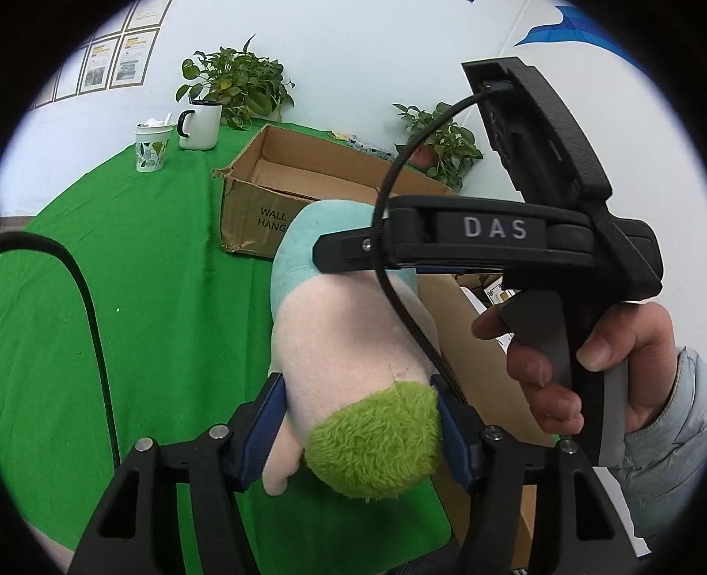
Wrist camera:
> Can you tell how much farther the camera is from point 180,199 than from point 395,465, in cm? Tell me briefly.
19.9 centimetres, approximately.
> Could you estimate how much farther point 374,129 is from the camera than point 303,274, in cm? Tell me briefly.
Roughly 105.0 centimetres.
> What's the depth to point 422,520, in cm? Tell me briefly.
Point 422,520 sits about 13.2 centimetres away.
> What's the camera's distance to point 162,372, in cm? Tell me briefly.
About 13.8 centimetres from the camera.
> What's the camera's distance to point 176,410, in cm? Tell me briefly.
Looks like 12.6 centimetres.
